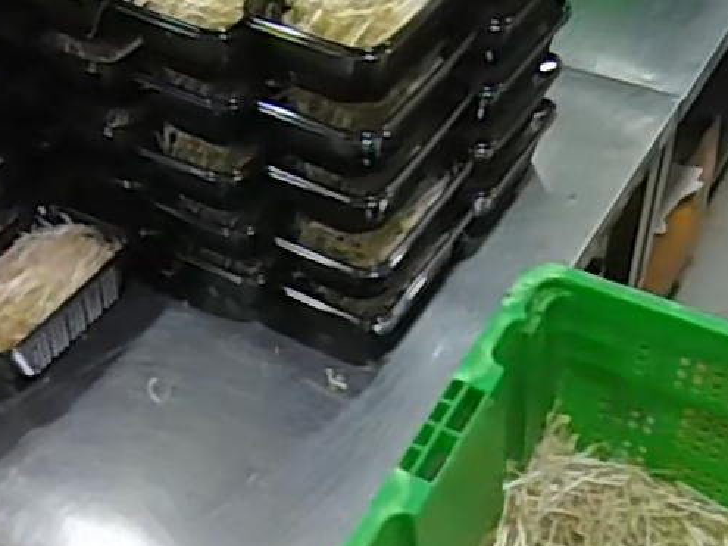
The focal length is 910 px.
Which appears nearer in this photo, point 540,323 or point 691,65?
point 540,323

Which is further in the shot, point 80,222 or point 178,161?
point 80,222

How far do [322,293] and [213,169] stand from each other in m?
0.15

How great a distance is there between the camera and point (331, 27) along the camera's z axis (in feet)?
2.17

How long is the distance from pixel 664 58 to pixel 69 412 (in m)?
0.87

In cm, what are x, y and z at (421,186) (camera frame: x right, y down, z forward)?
(5.1, -7.7, 81.0)

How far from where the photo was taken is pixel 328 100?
71.8 cm

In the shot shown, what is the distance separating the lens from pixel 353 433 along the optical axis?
2.594ft

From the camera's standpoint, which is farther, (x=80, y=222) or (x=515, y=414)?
(x=80, y=222)

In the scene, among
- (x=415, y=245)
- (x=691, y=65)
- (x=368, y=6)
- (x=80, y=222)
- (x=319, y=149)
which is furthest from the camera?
(x=691, y=65)

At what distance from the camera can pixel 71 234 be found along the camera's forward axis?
0.90 m

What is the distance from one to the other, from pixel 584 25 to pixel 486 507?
0.79 m

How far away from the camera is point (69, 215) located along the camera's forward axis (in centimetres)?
92.0

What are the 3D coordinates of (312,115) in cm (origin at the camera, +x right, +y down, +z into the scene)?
(-4.1, -12.5, 72.1)

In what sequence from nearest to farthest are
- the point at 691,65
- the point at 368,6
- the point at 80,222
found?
1. the point at 368,6
2. the point at 80,222
3. the point at 691,65

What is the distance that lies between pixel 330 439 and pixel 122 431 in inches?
7.24

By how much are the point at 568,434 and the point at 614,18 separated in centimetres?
68.5

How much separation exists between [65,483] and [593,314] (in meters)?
0.47

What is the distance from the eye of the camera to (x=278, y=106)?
28.31 inches

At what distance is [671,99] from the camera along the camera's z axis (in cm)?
107.3

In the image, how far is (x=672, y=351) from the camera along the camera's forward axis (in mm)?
763

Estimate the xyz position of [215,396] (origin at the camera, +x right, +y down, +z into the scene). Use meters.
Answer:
(-0.134, 0.111, 0.827)

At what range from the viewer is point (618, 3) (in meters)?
1.31
